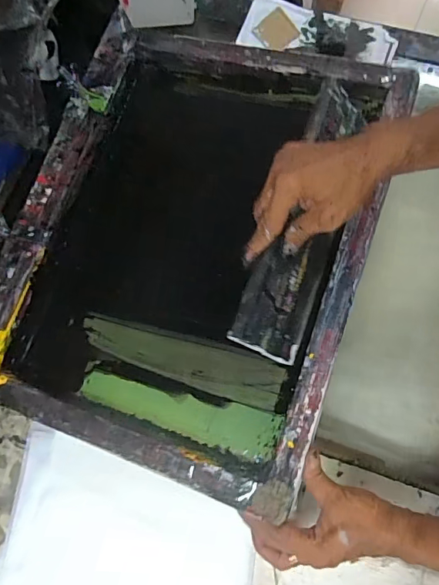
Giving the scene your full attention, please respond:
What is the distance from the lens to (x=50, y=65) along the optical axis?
772mm

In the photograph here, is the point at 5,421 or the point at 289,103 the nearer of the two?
the point at 289,103

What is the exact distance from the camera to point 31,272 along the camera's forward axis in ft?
1.870

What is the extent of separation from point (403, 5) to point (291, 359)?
5.438 feet

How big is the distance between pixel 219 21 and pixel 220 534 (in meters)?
0.684

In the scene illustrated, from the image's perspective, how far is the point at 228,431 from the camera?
1.547 ft

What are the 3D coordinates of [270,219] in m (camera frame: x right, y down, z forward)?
(0.051, -0.063, 0.372)

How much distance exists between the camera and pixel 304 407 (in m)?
0.420

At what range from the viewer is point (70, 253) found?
56.3cm

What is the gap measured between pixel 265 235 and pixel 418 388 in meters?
0.297

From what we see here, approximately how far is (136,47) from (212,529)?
62.2cm

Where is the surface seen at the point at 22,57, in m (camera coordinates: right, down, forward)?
(-0.275, -0.349, 0.693)

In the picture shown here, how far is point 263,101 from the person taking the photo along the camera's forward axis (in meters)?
0.553

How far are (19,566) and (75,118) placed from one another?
0.557 m

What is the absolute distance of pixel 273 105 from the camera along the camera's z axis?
0.545 m

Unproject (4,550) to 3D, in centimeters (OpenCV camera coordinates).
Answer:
(-23.2, 29.4, 55.1)

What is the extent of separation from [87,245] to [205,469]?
11.86 inches

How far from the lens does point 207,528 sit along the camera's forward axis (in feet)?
1.719

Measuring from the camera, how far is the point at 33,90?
73.0 centimetres
